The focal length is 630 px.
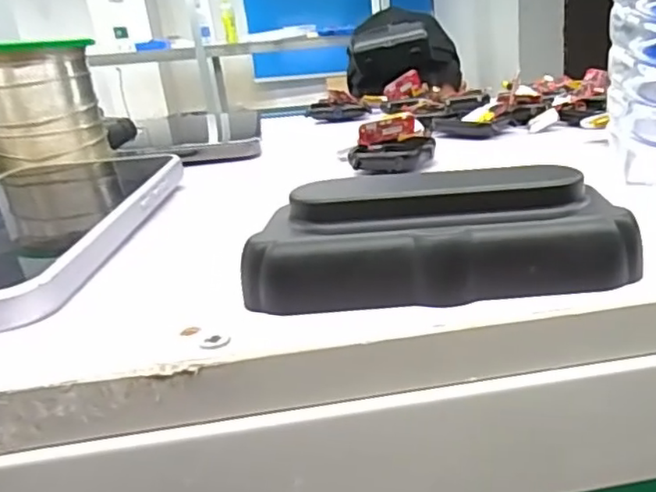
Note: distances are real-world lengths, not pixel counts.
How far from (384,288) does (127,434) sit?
0.070 metres

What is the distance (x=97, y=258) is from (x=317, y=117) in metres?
0.286

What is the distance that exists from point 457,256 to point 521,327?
2.5cm

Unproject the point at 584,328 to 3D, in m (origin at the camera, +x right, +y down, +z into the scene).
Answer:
(0.067, 0.021, 0.152)

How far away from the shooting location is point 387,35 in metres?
0.795

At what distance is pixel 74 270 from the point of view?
0.673 feet

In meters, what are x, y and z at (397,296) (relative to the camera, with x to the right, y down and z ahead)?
(0.019, 0.014, 0.165)

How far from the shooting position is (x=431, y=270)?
0.161m

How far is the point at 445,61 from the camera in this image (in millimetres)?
886

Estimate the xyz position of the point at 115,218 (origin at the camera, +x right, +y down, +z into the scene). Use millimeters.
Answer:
(-72, -9, 242)

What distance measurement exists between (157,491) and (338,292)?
0.064m

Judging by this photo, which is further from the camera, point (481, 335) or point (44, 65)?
point (44, 65)

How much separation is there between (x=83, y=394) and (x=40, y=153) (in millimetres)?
249

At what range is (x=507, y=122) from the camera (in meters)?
0.371

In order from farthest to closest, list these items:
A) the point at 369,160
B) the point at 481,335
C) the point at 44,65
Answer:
the point at 44,65 > the point at 369,160 > the point at 481,335

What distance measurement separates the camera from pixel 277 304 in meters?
0.171

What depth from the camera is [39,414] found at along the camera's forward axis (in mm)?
157

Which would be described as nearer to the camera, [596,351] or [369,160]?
[596,351]

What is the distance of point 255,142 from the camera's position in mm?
378

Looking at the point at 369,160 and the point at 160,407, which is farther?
the point at 369,160

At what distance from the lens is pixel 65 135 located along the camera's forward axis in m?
0.375

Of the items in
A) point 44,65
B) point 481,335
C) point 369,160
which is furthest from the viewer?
point 44,65

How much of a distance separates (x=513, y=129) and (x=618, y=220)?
0.227m
